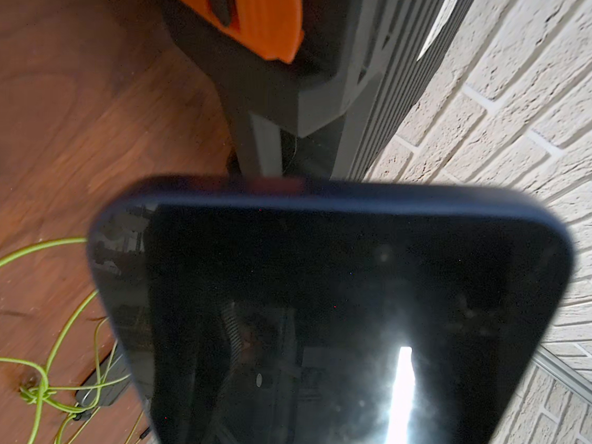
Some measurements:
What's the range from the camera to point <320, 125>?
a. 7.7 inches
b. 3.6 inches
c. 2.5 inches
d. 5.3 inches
d
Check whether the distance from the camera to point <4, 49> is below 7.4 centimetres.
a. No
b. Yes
a
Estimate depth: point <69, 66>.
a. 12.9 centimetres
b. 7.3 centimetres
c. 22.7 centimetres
a
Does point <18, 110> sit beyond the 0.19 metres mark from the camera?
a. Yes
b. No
b
